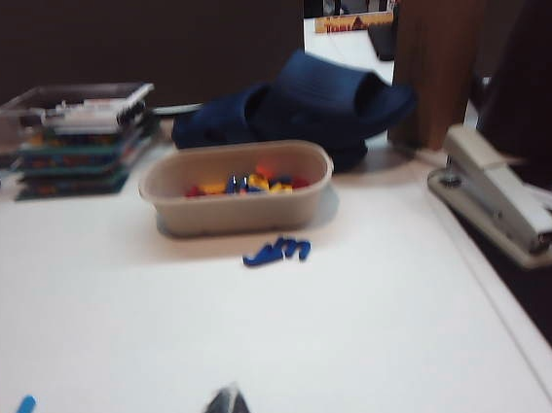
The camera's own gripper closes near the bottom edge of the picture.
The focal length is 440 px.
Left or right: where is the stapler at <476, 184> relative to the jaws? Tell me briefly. right
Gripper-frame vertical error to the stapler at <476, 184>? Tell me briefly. It's 3.8 inches down in the gripper's frame.
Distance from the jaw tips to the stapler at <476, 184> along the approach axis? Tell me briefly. 12.4 inches or so.
